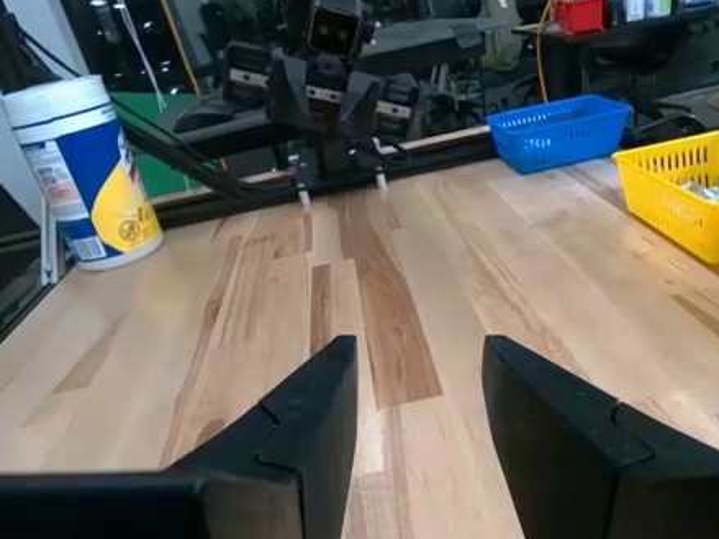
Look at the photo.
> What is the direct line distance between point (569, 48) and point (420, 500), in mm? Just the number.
2781
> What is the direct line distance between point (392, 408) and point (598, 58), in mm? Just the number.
3343
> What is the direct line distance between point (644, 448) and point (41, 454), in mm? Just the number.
411
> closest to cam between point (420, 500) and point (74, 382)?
point (420, 500)
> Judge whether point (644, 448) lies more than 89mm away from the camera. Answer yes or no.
no
